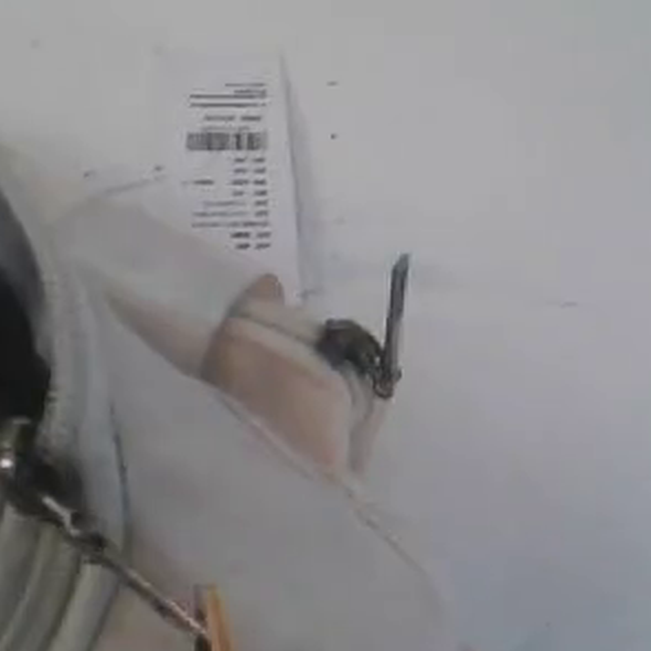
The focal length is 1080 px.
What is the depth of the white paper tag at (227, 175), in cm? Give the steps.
Actual size ≈ 4.6 cm
Endpoints: (168, 179), (292, 171)
Apparent size = √((292 − 168)² + (179 − 171)²) = 124 px
Depth = focal length × actual size / apparent size = 1080 × 4.6 / 124 = 40.1 cm
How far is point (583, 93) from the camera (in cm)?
42.7
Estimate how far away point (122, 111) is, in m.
0.409
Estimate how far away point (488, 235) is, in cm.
40.7
